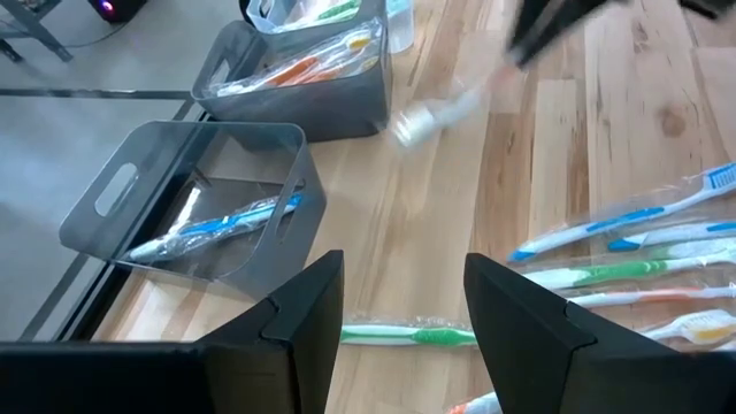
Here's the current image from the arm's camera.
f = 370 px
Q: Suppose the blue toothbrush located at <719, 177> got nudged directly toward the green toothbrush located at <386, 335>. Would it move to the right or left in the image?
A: Left
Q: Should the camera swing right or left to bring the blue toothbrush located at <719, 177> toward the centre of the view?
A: Right
